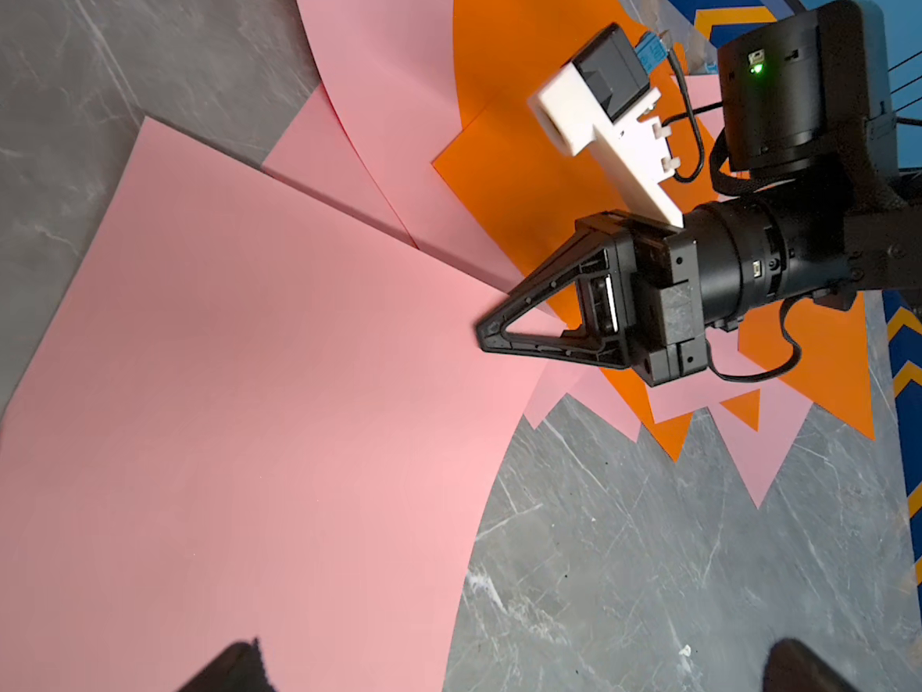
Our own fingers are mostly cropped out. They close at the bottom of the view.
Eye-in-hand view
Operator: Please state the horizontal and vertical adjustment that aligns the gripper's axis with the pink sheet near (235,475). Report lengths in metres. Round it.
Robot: 0.13 to the left, then 0.06 down
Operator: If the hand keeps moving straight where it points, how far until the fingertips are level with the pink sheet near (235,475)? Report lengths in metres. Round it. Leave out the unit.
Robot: 0.13
